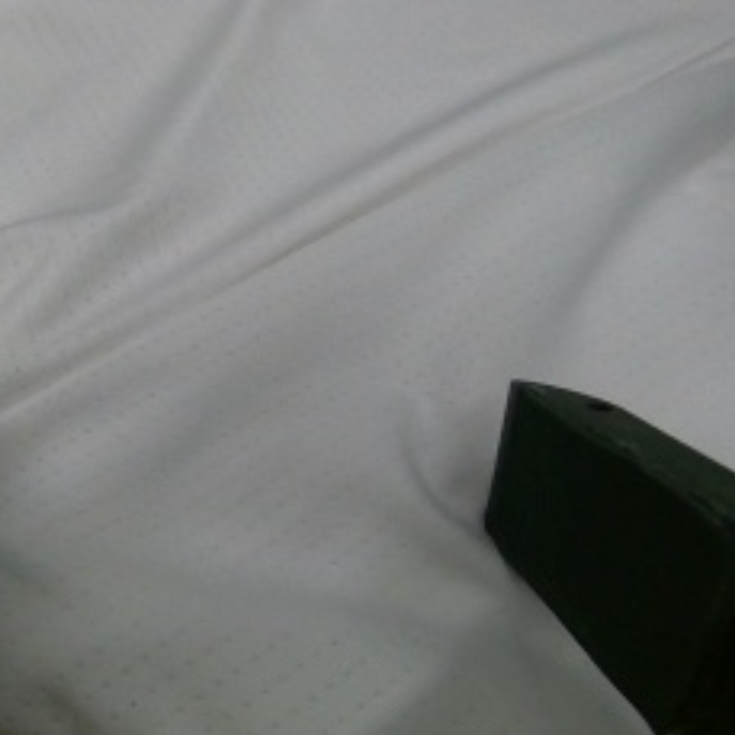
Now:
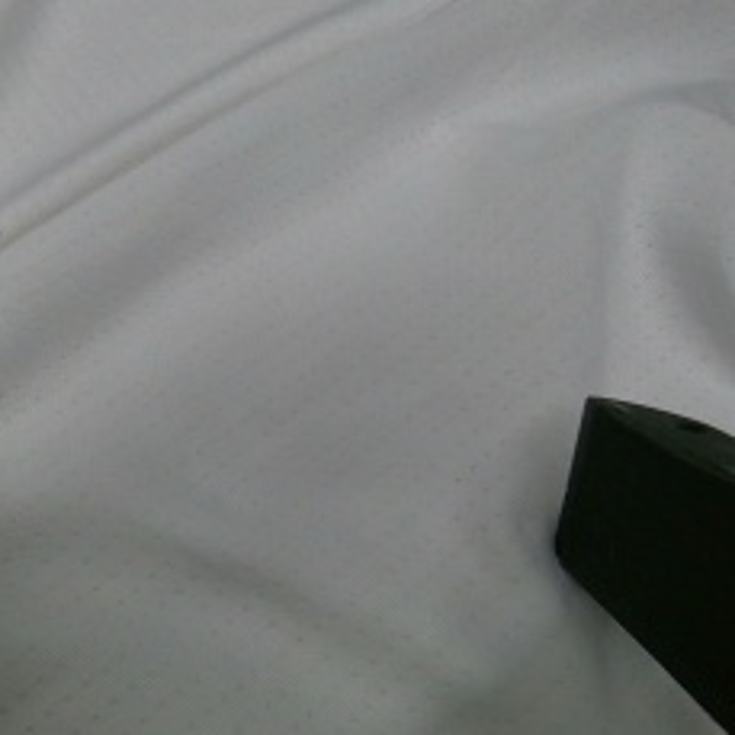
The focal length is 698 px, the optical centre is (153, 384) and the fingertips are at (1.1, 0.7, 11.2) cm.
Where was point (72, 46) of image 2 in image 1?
[308, 77]
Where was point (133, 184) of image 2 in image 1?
[381, 215]
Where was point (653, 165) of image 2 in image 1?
out of view
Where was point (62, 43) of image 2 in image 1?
[299, 73]
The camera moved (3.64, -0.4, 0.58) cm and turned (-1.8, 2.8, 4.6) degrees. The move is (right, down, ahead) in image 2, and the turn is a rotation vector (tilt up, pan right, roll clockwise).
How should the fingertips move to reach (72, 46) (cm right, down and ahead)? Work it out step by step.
In image 1: (308, 77)
Lens distortion: small
Corrected for the turn = (308, 77) rotated by (1.8, -2.8, -4.6) degrees = (249, 43)
Parallax in x = 249 − 72 = 177 px
Pixels from centre = 249 − 153 = 96 px
Depth = (focal length × move right − pixels from centre × move ahead) / parallax = (698 × 3.64 − 96 × 0.58) / 177 = (2540.72 − 55.68) / 177 = 2485.04 / 177 = 14.0 cm
Right of the camera = (x − centre x) × depth / focal length = (72 − 153) × 14.0 / 698 = -1.6 cm
Down from the camera = (y − centre y) × depth / focal length = (46 − 384) × 14.0 / 698 = -6.8 cm
From the fingertips = (right, down, depth) − fingertips = (-1.6, -6.8, 14.0) − (1.1, 0.7, 11.2) = (-2.7, -7.5, 2.8) cm
Between the fingers? no
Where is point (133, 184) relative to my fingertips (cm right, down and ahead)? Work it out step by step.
In image 1: (381, 215)
Lens distortion: small
Corrected for the turn = (381, 215) rotated by (1.8, -2.8, -4.6) degrees = (331, 178)
Parallax in x = 331 − 133 = 198 px
Pixels from centre = 331 − 153 = 178 px
Depth = (focal length × move right − pixels from centre × move ahead) / parallax = (698 × 3.64 − 178 × 0.58) / 198 = (2540.72 − 103.24) / 198 = 2437.48 / 198 = 12.3 cm
Right of the camera = (x − centre x) × depth / focal length = (133 − 153) × 12.3 / 698 = -0.4 cm
Down from the camera = (y − centre y) × depth / focal length = (184 − 384) × 12.3 / 698 = -3.5 cm
From the fingertips = (right, down, depth) − fingertips = (-0.4, -3.5, 12.3) − (1.1, 0.7, 11.2) = (-1.5, -4.2, 1.1) cm
Between the fingers? no
